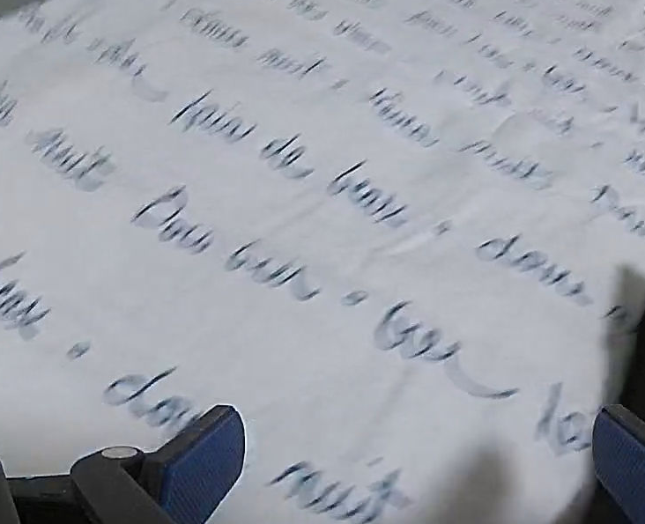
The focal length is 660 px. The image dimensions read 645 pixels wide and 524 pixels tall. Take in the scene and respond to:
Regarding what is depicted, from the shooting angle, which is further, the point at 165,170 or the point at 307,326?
the point at 165,170

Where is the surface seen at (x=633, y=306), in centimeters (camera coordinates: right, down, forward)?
(12.7, 1.9, 24.9)

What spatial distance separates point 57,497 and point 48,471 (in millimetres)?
86

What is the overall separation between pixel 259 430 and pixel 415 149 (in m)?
0.169

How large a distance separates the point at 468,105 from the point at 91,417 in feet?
0.844

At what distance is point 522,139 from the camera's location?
33.1cm

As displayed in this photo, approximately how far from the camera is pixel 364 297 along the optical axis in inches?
9.11

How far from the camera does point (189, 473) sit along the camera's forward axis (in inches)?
4.42

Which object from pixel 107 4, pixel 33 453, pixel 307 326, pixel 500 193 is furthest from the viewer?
pixel 107 4

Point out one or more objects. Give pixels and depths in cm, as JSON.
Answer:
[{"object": "crinkly white sheet", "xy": [248, 217], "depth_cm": 25.4}]

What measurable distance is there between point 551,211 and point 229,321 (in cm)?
15.7

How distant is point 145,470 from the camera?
103mm

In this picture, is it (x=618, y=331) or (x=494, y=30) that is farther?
(x=494, y=30)

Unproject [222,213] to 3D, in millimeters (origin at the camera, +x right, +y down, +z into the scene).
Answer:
(-39, -18, 253)

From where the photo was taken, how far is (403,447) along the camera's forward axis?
7.40 inches

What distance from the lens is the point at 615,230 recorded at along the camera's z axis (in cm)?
28.6

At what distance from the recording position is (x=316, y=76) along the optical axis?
0.337 meters

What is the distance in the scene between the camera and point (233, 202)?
0.847ft
